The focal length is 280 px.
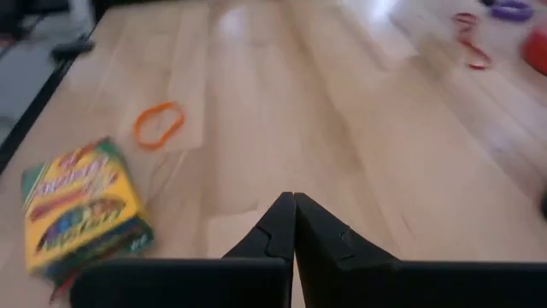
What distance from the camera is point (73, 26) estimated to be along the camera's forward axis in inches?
18.69

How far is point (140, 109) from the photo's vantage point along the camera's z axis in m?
0.314

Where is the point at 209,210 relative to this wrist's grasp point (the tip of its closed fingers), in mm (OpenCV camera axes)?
(-60, 25, 112)

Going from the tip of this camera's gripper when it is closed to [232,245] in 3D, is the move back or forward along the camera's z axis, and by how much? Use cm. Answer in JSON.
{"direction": "forward", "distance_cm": 9.2}

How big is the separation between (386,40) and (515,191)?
24.9 cm

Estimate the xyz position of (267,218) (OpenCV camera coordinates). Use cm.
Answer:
(-0.1, 1.8, 8.0)

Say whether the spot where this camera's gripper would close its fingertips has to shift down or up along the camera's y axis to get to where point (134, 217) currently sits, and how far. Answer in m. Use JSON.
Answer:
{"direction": "down", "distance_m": 0.025}

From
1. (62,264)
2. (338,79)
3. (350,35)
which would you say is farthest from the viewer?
(350,35)

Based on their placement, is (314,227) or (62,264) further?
(62,264)

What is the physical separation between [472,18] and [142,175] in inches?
19.22

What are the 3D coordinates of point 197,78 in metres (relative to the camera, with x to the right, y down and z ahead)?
(-0.093, -0.097, 0.347)

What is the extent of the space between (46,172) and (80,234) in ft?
0.253

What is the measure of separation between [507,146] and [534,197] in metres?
0.053

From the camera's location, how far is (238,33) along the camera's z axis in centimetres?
41.8

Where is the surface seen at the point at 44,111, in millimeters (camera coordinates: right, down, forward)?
(-269, -52, 325)

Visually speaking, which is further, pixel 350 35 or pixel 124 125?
pixel 350 35

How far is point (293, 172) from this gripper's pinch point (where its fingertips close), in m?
0.131

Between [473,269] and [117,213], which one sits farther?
[117,213]

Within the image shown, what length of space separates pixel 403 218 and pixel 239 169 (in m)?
0.137

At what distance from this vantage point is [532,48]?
0.315 m

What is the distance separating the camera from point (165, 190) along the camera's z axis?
9.34 inches

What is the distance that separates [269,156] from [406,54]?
0.779 ft

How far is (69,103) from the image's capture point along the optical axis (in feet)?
1.091

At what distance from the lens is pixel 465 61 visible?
0.331 m

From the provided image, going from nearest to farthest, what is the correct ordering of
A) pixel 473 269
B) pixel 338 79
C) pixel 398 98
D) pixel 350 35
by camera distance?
pixel 473 269
pixel 398 98
pixel 338 79
pixel 350 35

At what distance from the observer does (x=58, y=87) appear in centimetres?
35.7

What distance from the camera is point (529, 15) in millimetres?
381
